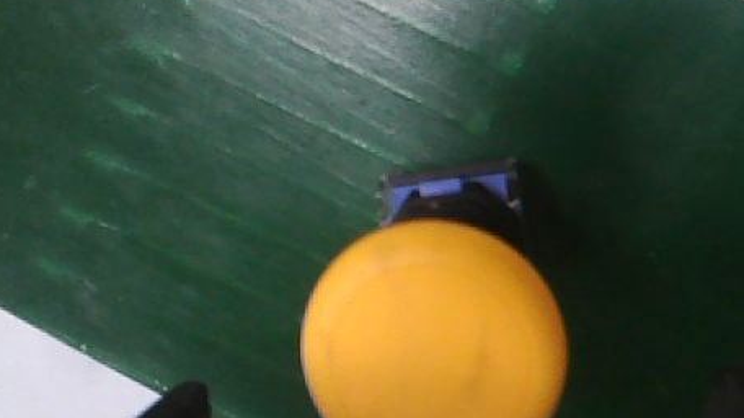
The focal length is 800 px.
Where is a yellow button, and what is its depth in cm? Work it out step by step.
Location: (436, 351)
Edge pixels: (302, 350), (566, 350)
Apparent span = 566 − 302 = 264 px
True span ≈ 3.7 cm
Distance from the camera = focal length × true span / apparent span = 800 × 3.7 / 264 = 11.2 cm
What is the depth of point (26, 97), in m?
0.188
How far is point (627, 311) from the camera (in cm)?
18.7
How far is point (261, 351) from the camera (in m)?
0.196
